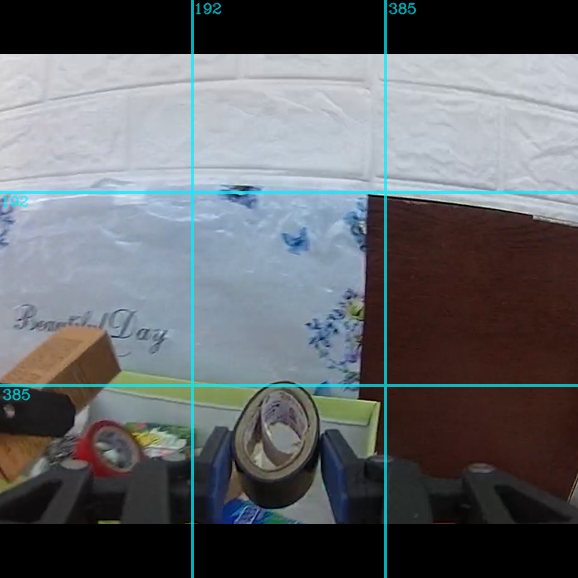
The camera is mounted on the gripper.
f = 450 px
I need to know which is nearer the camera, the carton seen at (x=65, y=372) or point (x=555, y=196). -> the carton seen at (x=65, y=372)
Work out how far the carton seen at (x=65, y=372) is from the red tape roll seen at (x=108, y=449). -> 11.9 cm
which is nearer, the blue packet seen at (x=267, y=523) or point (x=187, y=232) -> the blue packet seen at (x=267, y=523)
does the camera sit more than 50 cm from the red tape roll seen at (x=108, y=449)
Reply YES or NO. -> NO
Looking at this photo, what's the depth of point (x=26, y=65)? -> 36.3 cm
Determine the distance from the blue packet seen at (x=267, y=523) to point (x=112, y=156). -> 31.5 cm
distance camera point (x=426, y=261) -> 31.4 cm
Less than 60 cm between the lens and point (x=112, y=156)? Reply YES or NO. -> YES
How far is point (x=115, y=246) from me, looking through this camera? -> 35.3 cm
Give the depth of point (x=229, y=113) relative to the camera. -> 34.0 cm
